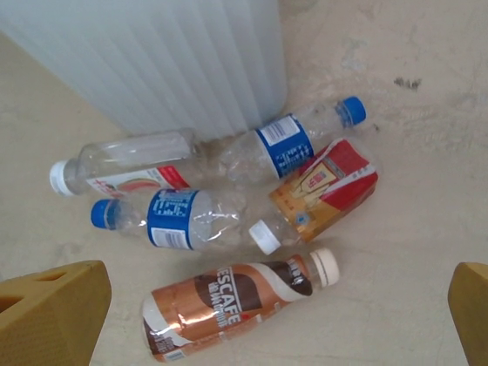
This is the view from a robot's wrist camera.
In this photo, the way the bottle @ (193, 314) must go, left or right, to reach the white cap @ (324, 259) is right.
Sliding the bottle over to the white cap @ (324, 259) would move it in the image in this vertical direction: up.
